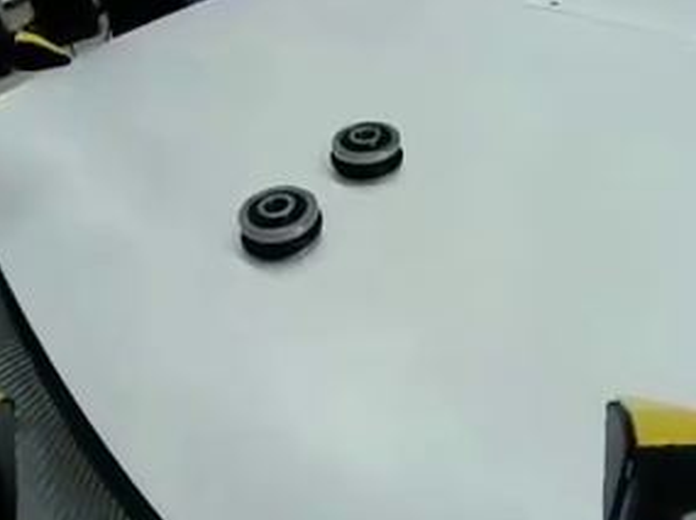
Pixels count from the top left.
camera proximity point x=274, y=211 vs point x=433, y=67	point x=274, y=211
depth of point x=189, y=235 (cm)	28
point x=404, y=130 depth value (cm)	34
